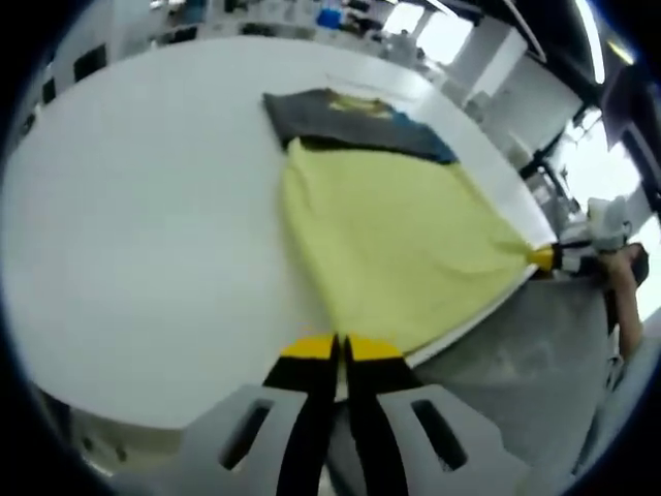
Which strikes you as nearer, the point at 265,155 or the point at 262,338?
the point at 262,338

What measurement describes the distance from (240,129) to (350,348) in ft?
0.923

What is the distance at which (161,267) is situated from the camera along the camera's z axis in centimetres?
13.7

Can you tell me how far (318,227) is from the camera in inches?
7.71

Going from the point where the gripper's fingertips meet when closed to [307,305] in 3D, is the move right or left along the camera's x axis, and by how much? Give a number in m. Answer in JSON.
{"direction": "left", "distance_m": 0.022}

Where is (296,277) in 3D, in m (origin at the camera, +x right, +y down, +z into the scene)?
(-0.034, 0.029, 0.174)

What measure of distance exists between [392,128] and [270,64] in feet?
1.199

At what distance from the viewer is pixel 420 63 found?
1905 mm

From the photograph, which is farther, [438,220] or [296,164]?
[438,220]

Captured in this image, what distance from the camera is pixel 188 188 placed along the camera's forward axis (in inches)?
7.05

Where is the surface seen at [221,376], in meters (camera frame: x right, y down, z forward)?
(-0.082, 0.095, 0.117)

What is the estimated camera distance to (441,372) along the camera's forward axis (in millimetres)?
171

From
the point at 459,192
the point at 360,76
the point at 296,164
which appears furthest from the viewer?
the point at 360,76

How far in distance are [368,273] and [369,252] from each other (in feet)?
0.068

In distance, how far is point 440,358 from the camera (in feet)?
0.587

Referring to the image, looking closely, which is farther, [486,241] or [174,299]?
[486,241]

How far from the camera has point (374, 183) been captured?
0.832ft

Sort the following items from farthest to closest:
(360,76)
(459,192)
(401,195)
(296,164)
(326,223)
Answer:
(360,76)
(459,192)
(401,195)
(296,164)
(326,223)

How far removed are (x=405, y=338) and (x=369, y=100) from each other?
0.454 metres

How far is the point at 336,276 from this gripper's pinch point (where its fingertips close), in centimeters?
5.1

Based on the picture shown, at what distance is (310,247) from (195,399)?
0.156 metres

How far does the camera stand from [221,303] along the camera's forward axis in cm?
14.4

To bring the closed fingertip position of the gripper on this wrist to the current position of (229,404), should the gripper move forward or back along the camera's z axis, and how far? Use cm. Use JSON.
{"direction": "back", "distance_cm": 7.5}

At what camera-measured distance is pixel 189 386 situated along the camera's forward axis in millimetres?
103

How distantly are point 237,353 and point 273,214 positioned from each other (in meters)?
0.125

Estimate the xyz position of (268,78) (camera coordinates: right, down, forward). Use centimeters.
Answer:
(-14.9, -34.5, 35.1)

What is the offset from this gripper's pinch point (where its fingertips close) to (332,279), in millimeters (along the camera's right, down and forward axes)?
(-3, -22, 43)
